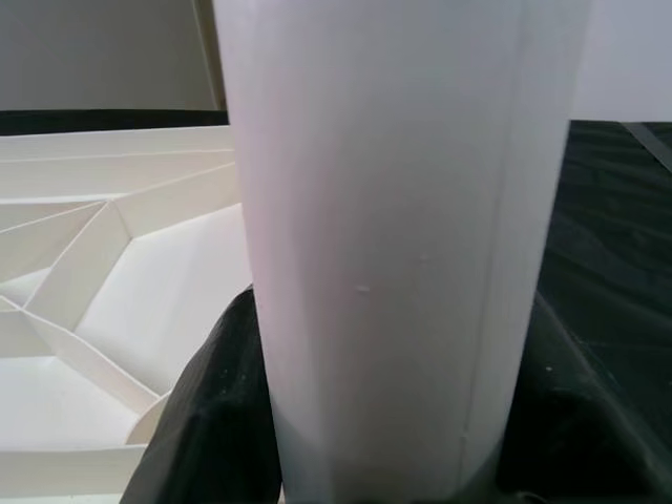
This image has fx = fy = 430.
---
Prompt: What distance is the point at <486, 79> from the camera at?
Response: 4.5cm.

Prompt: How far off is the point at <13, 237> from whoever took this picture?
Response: 25.7cm.

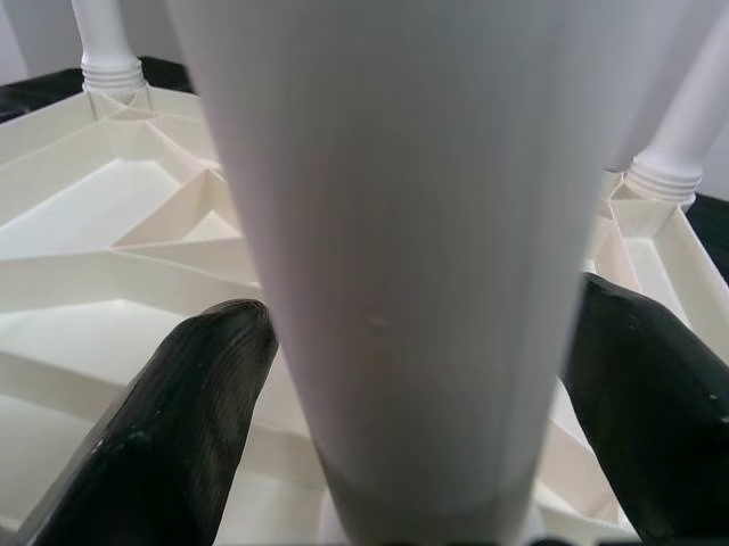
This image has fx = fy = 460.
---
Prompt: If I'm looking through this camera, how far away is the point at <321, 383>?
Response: 6.8cm.

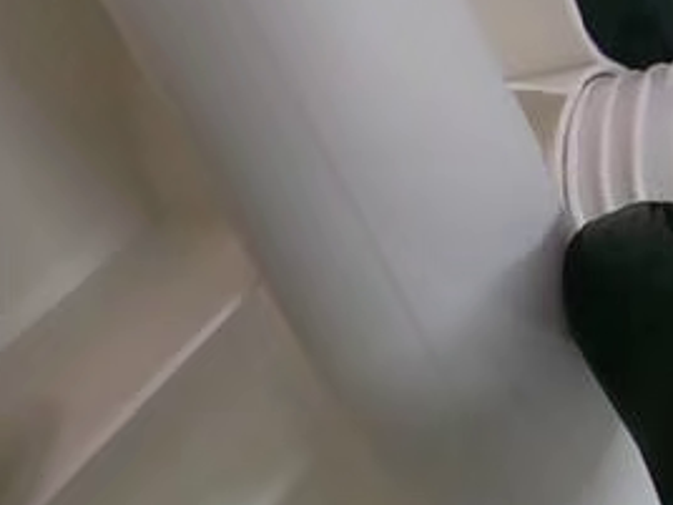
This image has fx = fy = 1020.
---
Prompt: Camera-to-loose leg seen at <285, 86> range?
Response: 8.4cm.

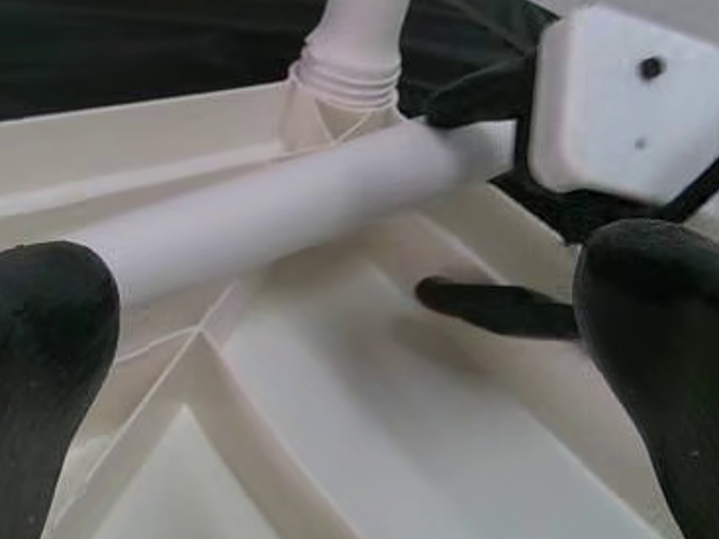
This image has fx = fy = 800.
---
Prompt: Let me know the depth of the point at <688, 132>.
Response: 21.5cm.

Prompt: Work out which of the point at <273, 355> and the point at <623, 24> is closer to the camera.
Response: The point at <623, 24>.

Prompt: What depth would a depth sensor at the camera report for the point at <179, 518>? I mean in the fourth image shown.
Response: 24.1cm.

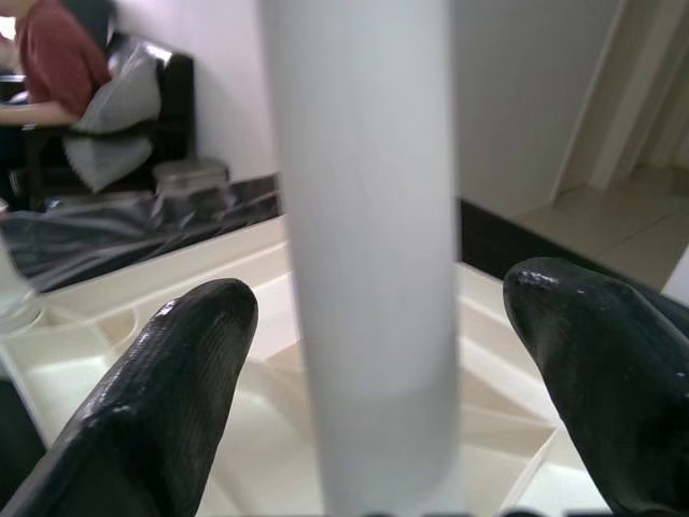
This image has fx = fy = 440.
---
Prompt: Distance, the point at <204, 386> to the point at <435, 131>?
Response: 6.5cm.

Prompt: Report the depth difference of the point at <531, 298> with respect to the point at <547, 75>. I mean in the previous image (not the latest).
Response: 9.3cm.

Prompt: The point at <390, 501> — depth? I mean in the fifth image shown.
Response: 10.2cm.

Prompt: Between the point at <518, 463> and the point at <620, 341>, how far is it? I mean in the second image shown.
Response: 2.5cm.

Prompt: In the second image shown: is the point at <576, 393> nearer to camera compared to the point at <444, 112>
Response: No.

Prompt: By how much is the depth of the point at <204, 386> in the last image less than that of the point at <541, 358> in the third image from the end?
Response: 2.7cm.

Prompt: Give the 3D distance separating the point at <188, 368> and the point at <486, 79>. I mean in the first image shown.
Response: 5.6cm.

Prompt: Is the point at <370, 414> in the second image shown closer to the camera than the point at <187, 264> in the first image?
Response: Yes.

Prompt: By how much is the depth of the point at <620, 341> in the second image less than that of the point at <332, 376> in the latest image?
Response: 2.5cm.

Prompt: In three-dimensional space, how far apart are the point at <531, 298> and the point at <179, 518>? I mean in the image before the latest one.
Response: 14.8cm.

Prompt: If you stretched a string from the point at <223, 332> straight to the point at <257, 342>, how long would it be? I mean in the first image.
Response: 0.7cm.

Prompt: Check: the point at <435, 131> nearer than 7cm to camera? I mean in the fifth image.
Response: No.

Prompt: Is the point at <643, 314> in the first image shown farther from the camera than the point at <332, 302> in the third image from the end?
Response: Yes.

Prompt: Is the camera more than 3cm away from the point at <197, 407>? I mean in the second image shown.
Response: Yes.

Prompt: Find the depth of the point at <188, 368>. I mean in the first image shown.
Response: 6.4cm.

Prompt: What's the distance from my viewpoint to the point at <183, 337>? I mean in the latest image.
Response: 7.1cm.

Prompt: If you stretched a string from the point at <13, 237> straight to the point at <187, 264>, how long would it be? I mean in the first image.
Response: 10.7cm.

